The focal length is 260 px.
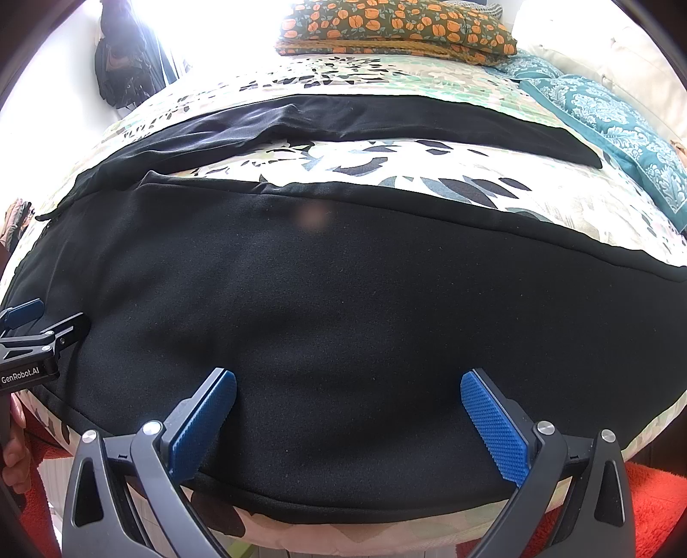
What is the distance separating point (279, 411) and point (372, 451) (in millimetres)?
39

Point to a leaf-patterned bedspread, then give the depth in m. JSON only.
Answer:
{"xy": [386, 163], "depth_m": 0.193}

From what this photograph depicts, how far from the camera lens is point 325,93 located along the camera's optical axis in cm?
35.0

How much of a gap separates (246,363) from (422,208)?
12.9 cm

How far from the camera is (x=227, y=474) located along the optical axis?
0.264 feet

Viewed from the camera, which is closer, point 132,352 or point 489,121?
point 132,352

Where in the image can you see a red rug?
(657, 506)

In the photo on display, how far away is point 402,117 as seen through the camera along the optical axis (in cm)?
26.3

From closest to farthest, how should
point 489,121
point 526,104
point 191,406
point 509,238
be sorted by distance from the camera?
point 191,406, point 509,238, point 489,121, point 526,104

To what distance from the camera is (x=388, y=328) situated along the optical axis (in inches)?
4.45

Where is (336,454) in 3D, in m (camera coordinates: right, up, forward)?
(-0.004, -0.059, 0.086)

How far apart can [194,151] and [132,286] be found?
16.3cm

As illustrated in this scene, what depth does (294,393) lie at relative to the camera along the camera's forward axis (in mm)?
99

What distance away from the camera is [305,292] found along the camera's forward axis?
12.3cm

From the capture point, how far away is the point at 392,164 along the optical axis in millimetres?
192

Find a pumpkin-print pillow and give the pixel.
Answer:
(399,25)

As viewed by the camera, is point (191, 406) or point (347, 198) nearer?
point (191, 406)

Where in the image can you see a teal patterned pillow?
(609, 115)

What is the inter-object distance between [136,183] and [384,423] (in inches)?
11.99

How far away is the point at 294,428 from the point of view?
0.301 ft

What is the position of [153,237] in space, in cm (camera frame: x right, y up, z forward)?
(-13.9, 4.2, 14.9)
